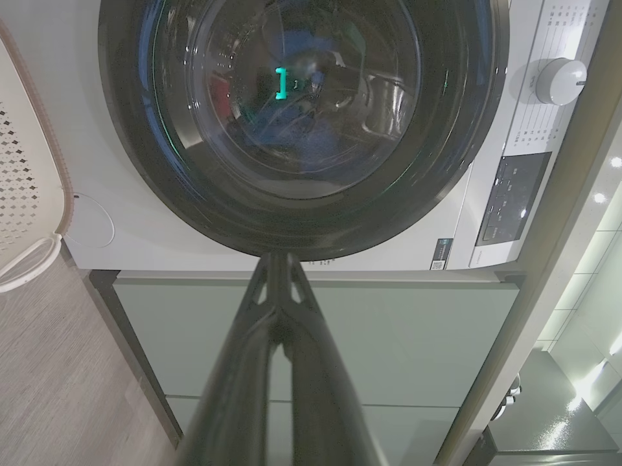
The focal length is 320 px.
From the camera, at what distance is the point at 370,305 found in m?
0.606

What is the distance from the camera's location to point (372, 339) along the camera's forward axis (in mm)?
662

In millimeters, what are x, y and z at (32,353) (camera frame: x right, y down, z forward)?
(-482, 210, 512)

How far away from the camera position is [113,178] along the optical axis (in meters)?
0.475

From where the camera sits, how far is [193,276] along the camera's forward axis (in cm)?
61.2

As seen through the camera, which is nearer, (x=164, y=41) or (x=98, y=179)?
(x=164, y=41)

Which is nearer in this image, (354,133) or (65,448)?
(354,133)

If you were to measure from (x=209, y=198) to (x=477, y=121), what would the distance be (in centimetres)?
36.2

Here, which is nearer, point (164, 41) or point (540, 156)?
point (164, 41)

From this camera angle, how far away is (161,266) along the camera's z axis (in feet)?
1.863

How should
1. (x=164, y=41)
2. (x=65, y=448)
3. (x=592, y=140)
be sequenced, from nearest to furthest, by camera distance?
(x=164, y=41), (x=592, y=140), (x=65, y=448)

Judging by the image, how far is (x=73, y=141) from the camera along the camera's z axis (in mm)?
445

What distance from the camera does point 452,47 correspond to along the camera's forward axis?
1.165ft

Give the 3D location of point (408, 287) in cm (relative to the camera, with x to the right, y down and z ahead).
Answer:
(17.4, 9.6, 58.9)

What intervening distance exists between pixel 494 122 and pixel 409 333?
16.33 inches

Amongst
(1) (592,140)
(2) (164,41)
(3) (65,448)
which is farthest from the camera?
(3) (65,448)

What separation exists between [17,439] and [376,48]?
2.654 ft

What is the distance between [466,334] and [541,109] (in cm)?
43.3

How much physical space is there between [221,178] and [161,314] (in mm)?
367

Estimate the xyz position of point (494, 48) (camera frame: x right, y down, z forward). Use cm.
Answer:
(19.7, -20.0, 34.5)

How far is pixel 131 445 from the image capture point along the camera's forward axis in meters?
0.837

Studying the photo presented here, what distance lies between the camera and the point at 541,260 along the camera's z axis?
55.9cm

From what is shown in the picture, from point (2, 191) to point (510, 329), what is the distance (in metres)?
0.895
